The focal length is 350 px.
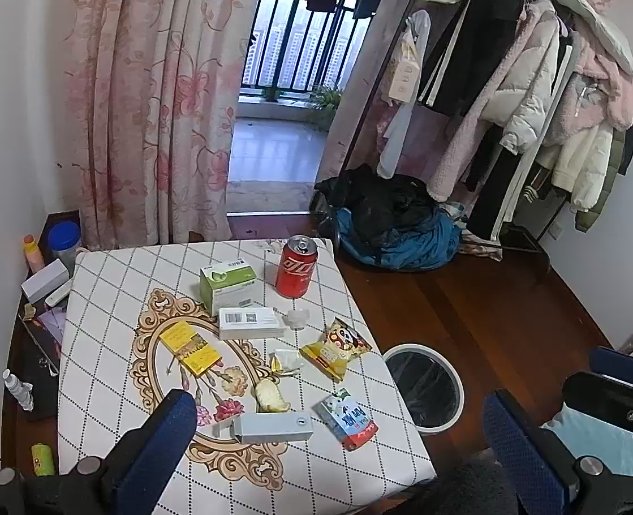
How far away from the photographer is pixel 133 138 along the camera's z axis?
36.23 inches

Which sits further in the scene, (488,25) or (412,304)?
(412,304)

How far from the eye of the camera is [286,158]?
6.893 ft

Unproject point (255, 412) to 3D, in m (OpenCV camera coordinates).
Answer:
(-0.094, 0.229, 0.478)

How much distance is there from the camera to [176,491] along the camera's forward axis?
357 millimetres

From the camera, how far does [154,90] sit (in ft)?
2.93

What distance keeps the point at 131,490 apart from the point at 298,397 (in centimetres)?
48.0

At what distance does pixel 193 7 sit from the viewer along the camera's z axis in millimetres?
775

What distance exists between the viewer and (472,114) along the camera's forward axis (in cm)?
108.4

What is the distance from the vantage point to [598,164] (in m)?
1.07

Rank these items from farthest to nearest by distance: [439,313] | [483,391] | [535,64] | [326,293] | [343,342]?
[439,313] > [483,391] > [535,64] > [326,293] > [343,342]

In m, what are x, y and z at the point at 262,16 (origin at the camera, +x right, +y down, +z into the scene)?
(-0.425, -1.794, 2.108)

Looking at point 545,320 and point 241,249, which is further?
point 545,320

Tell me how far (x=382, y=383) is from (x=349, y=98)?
1133 millimetres

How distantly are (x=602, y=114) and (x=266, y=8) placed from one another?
7.386ft

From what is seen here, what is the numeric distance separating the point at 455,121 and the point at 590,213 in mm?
815

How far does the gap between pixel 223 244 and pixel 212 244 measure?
2.5 cm

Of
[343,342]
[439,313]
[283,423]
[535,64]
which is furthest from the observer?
[439,313]

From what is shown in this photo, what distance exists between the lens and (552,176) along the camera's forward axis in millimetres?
1277

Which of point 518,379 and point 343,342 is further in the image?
point 518,379

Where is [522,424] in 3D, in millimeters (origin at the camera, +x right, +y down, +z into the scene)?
(59, 47, 79)

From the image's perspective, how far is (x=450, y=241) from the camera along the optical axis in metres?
1.49

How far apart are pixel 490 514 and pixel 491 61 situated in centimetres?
127.5
